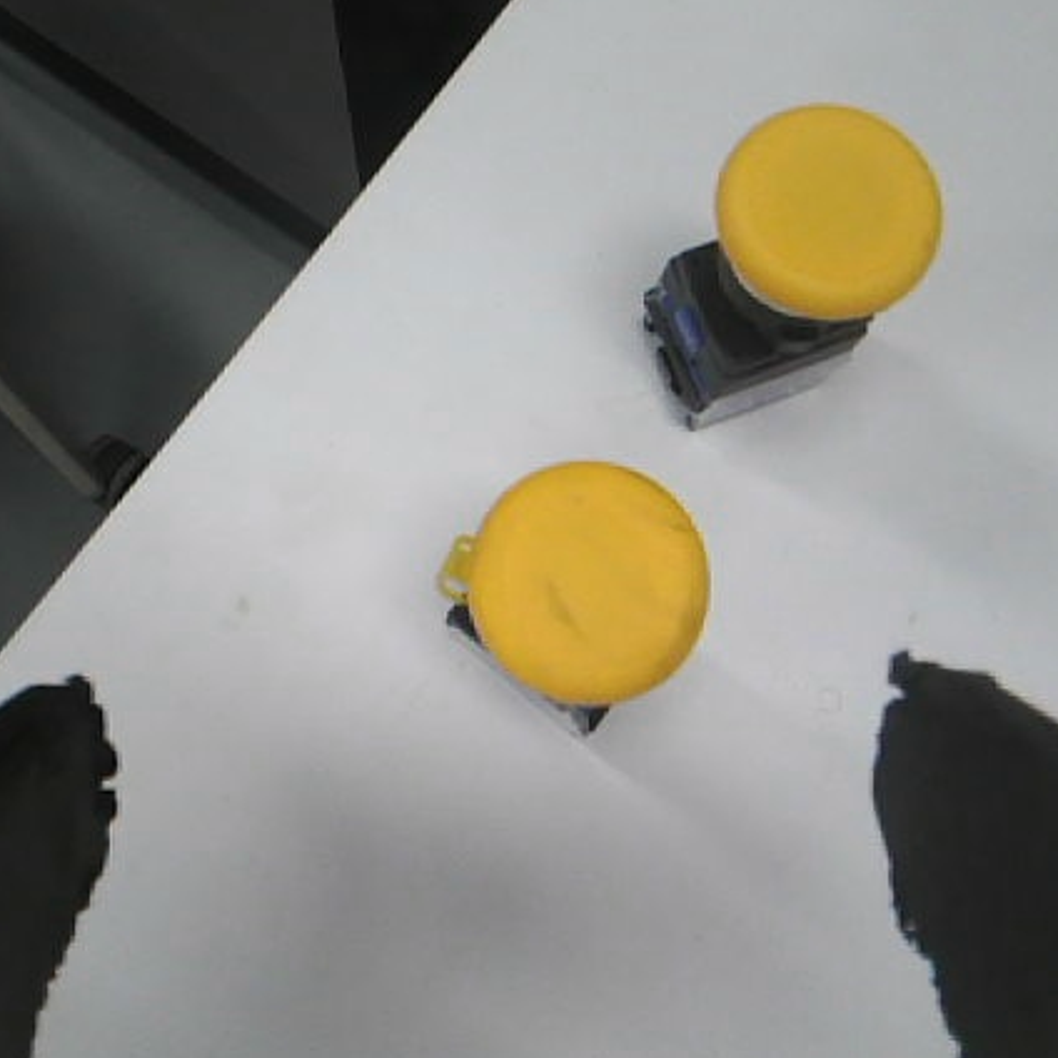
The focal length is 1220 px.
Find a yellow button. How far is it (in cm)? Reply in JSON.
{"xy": [829, 213], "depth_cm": 20.6}
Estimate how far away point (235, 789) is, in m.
0.25
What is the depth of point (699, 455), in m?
0.27
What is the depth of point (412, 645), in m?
0.26
